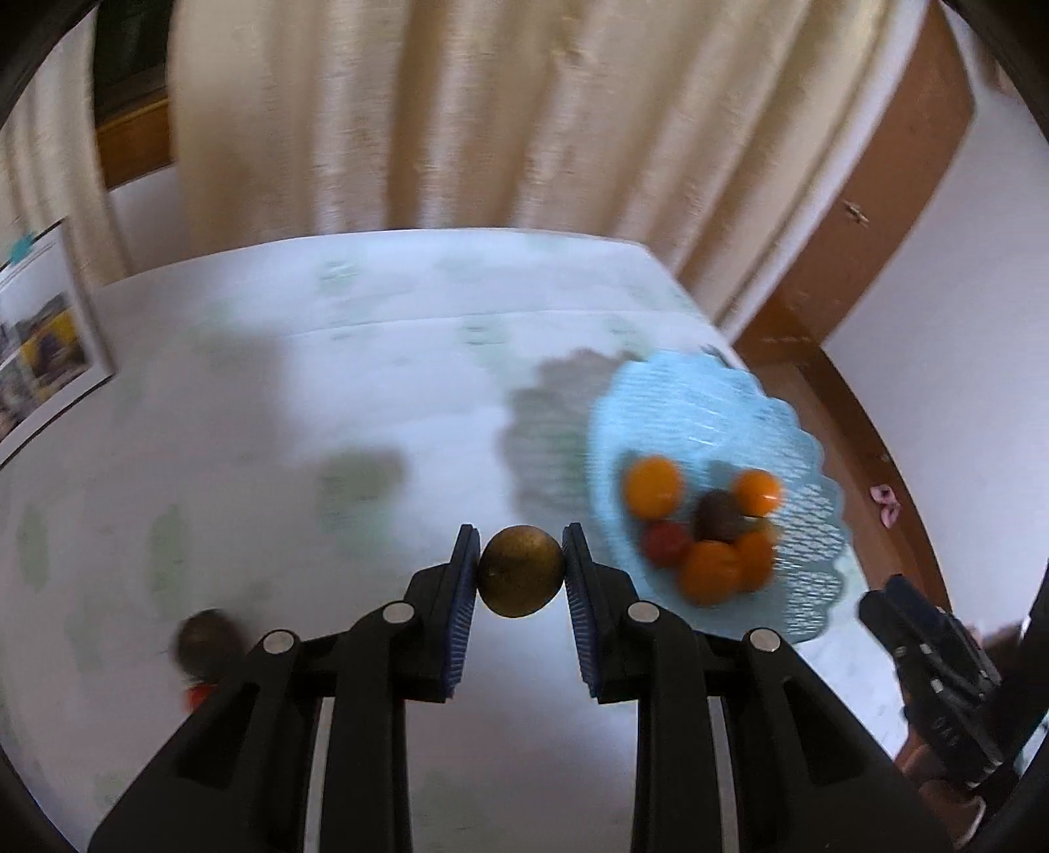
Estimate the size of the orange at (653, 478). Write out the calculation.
Real span ≈ 3.9 cm
Endpoints: (653, 456), (653, 520)
Span in pixels = 520 − 456 = 64 px
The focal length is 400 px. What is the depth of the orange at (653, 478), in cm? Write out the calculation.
Distance from the camera = focal length × real span / span in pixels = 400 × 3.9 / 64 = 24.4 cm
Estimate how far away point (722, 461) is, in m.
0.291
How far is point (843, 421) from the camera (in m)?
1.773
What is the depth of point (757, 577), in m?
0.213
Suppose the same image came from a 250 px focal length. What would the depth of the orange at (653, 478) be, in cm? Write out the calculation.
Distance from the camera = focal length × real span / span in pixels = 250 × 3.9 / 64 = 15.2 cm
